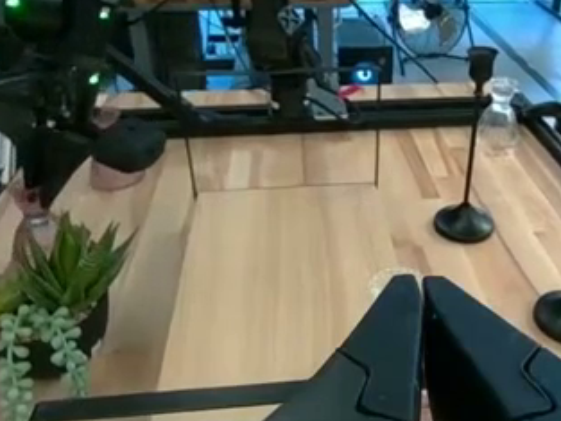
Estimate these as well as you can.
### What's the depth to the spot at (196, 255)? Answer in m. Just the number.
0.565

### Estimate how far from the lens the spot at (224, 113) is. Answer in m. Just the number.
0.913

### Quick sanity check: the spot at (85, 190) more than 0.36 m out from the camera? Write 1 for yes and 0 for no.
1

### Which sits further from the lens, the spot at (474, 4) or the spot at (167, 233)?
spot at (474, 4)

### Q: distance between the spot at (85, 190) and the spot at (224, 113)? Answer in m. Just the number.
0.244

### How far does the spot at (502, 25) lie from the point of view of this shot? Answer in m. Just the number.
4.175

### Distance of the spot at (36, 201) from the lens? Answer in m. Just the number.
0.579

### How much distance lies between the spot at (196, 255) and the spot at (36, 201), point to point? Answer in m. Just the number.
0.154

